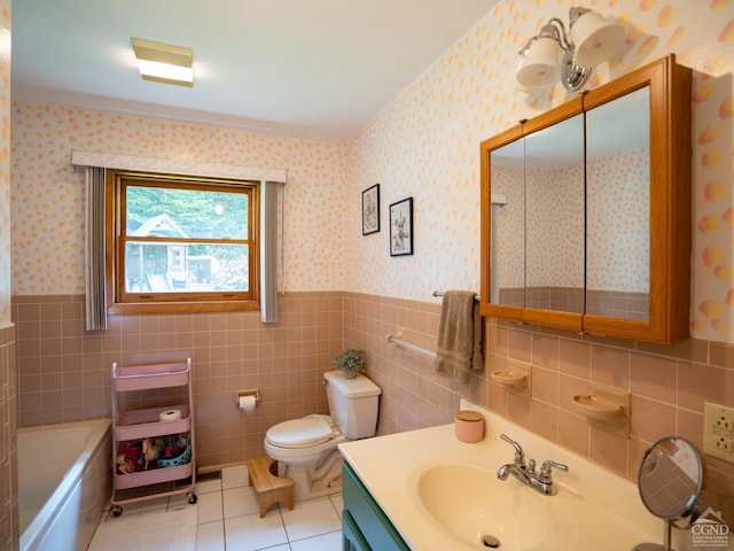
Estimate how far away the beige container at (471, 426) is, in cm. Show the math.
Endpoints: (469, 409), (469, 443)
True size ≈ 13.3 cm
Apparent size = 443 - 409 = 34 px
Focal length ≈ 370 px
Depth = focal length × true size / apparent size = 370 × 13.3 / 34 = 144.7 cm
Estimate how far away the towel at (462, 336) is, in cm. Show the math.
Endpoints: (462, 290), (462, 382)
True size ≈ 38.0 cm
Apparent size = 382 - 290 = 92 px
Depth = focal length × true size / apparent size = 370 × 38.0 / 92 = 152.8 cm
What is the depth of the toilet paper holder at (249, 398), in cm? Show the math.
Endpoints: (235, 399), (260, 399)
True size ≈ 18.2 cm
Apparent size = 260 - 235 = 25 px
Depth = focal length × true size / apparent size = 370 × 18.2 / 25 = 269.4 cm
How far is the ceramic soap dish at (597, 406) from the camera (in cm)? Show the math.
Endpoints: (571, 400), (630, 412)
True size ≈ 16.2 cm
Apparent size = √((630 - 571)² + (412 - 400)²) = 60 px
Depth = focal length × true size / apparent size = 370 × 16.2 / 60 = 99.9 cm
